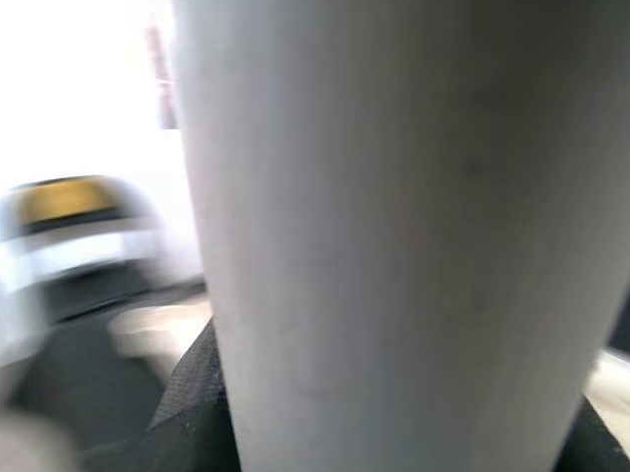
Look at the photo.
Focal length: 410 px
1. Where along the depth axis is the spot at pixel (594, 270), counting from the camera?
51 mm
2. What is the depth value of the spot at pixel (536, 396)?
58 mm
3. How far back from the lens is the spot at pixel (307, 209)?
48 mm
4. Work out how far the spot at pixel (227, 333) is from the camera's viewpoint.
63 mm
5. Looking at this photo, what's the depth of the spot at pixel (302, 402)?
60 mm
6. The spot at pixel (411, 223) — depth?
46 mm
